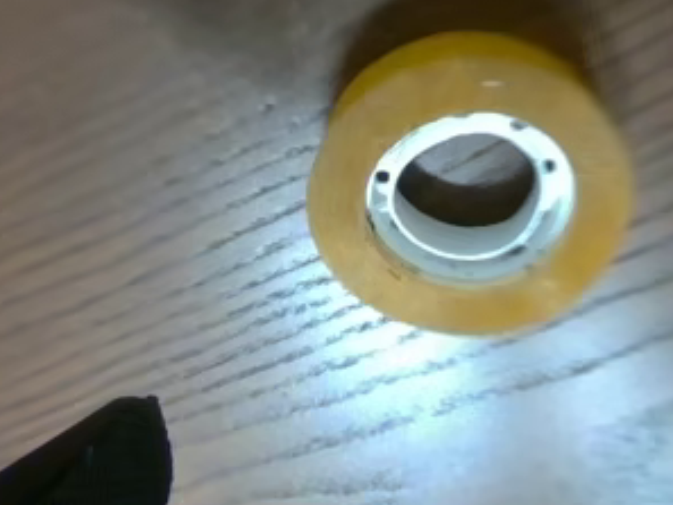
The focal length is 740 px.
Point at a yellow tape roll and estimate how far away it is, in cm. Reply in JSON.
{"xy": [461, 279], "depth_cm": 13.8}
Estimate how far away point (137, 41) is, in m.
0.14
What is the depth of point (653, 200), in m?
0.15
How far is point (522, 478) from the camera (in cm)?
17.7
